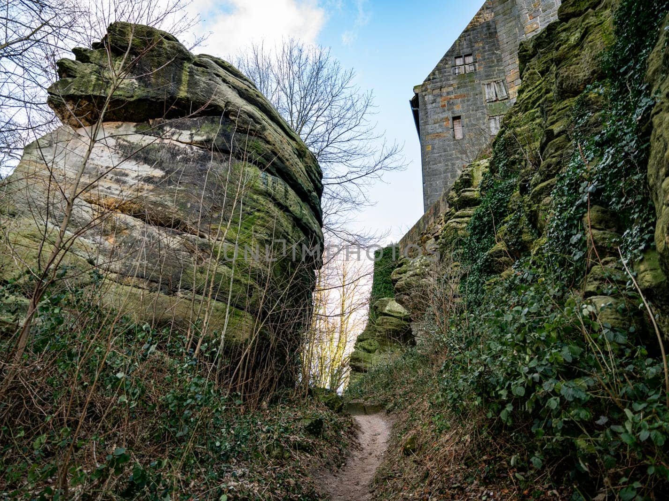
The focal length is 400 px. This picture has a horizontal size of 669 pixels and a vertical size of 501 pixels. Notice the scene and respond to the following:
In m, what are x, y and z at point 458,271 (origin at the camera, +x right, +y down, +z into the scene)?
(2.78, 0.47, 9.02)

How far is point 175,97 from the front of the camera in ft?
23.9

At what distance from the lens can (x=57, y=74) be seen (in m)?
3.86

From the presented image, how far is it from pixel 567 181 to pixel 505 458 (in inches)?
119

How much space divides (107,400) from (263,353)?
353 centimetres

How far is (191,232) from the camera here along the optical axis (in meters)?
6.19

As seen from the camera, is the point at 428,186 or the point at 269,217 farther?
the point at 428,186

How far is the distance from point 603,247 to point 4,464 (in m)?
5.26

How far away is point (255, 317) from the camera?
639 cm

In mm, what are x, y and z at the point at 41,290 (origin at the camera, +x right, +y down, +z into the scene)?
(-2033, 276, 2752)

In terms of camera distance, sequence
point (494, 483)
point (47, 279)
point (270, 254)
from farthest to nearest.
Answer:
1. point (270, 254)
2. point (494, 483)
3. point (47, 279)

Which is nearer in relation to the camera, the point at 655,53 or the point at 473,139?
the point at 655,53

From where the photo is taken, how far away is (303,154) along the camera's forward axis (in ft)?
32.2

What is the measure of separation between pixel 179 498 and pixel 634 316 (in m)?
3.86

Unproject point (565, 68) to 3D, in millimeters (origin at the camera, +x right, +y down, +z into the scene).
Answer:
(3176, -2512, 5557)

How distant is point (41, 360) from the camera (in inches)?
118

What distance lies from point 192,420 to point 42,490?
4.67 feet

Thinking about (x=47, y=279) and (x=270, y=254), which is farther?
(x=270, y=254)

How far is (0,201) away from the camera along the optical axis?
3.66 metres

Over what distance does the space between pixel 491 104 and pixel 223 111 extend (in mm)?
14570

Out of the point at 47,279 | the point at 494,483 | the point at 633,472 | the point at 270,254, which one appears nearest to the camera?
the point at 633,472

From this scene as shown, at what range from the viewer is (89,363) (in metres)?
3.42

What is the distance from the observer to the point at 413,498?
4350 millimetres
